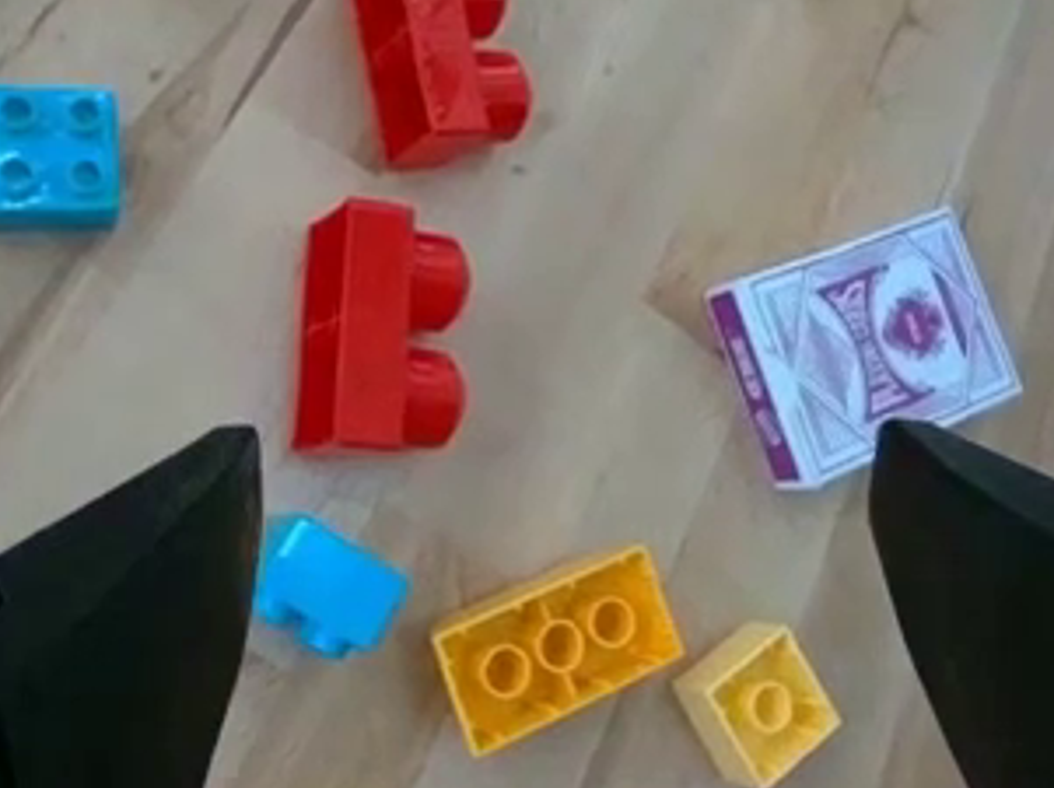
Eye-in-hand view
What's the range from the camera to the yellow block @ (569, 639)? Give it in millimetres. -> 298
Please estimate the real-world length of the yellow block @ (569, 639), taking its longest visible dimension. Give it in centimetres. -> 6.3
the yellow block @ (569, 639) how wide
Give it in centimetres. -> 3.3
